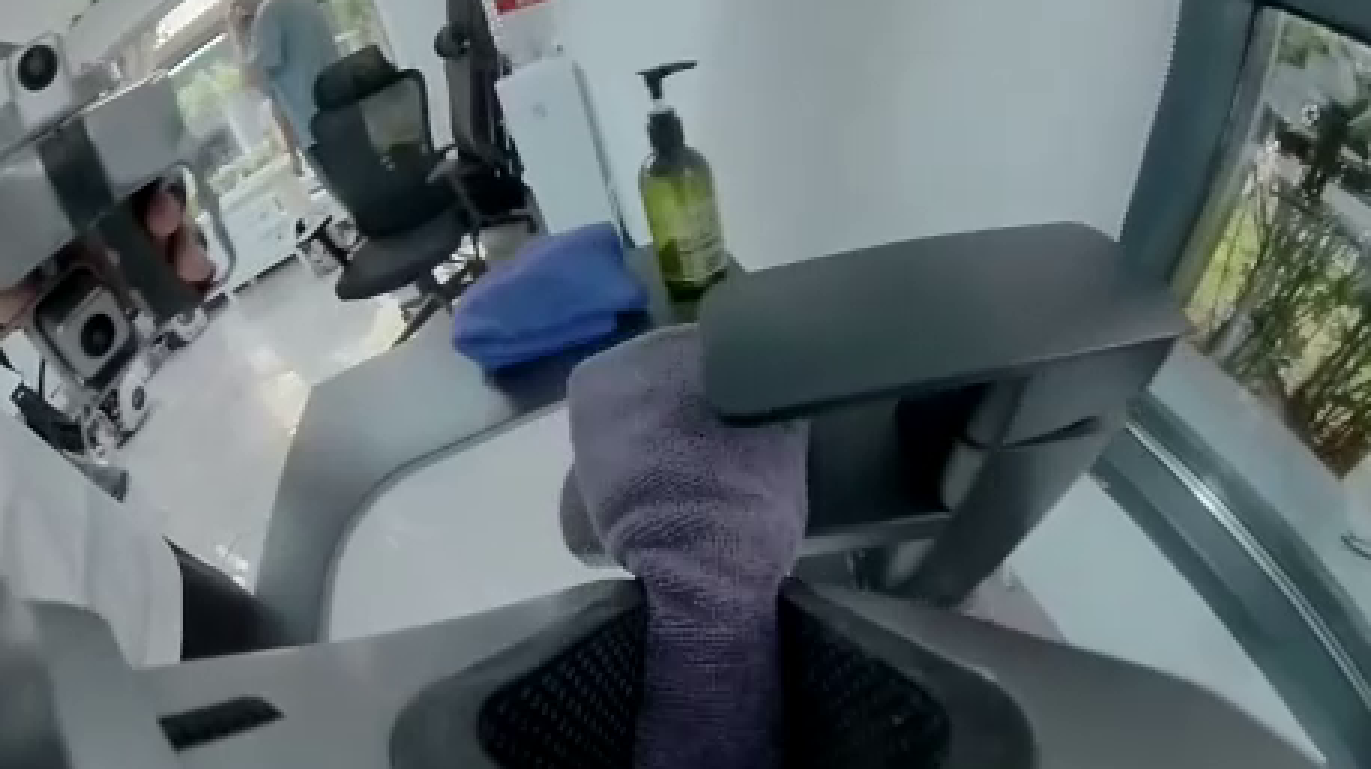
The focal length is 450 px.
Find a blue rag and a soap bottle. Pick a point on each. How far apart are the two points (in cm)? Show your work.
Blue rag: at (564, 294), depth ≈ 35.6 cm
Soap bottle: at (678, 178), depth ≈ 32.5 cm
Gap in the image plane ≈ 12.7 cm
Depth gap = 35.6 - 32.5 = 3.1 cm
Total distance = √(gap in the image plane² + depth gap²) = √(12.7² + 3.1²) = 13.1 cm
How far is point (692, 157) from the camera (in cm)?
32.4
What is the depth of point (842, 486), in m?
0.121
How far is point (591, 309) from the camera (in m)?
0.360
